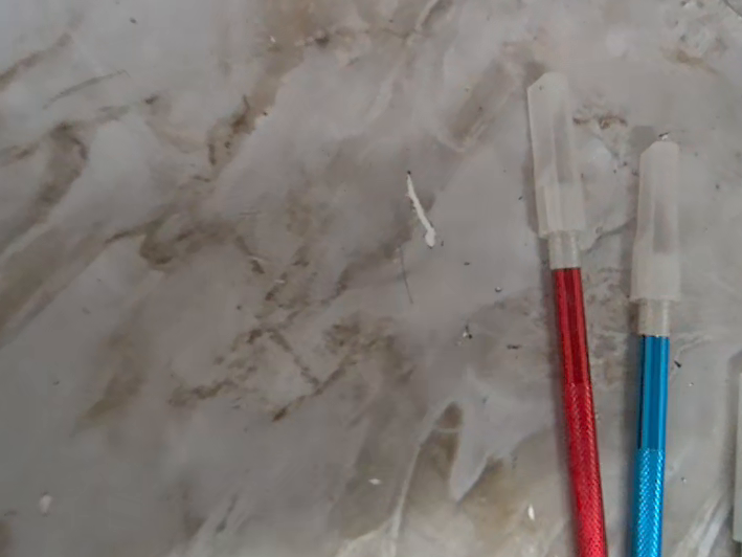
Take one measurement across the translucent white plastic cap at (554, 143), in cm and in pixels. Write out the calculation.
Real size: about 4.8 cm
Opposite edges: (549, 73), (564, 265)
Size in pixels = sqrt((564 - 549)^2 + (265 - 73)^2) = 193 px
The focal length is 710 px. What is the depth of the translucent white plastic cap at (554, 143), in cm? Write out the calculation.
Distance from the camera = focal length * real size / size in pixels = 710 * 4.8 / 193 = 17.7 cm
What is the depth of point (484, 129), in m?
0.193
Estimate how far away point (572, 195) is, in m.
0.180
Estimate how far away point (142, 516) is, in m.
0.164
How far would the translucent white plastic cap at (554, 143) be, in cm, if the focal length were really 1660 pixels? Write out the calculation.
Distance from the camera = focal length * real size / size in pixels = 1660 * 4.8 / 193 = 41.3 cm
